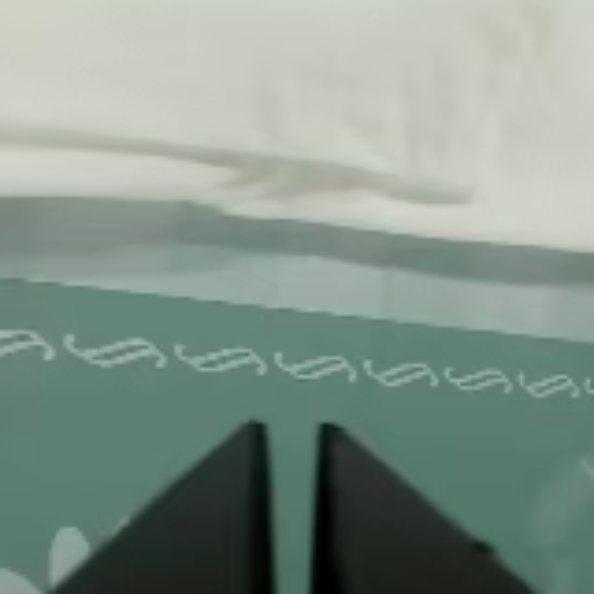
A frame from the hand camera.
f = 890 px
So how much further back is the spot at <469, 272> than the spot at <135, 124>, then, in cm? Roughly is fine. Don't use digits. six centimetres
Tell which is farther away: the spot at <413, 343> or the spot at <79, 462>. the spot at <413, 343>
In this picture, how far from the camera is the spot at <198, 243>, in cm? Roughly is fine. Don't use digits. twenty-eight centimetres
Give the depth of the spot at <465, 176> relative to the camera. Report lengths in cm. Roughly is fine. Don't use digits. thirty-two centimetres
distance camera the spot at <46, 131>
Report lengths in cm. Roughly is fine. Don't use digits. twenty-six centimetres
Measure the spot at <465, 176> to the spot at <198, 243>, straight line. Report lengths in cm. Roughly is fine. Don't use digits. ten centimetres
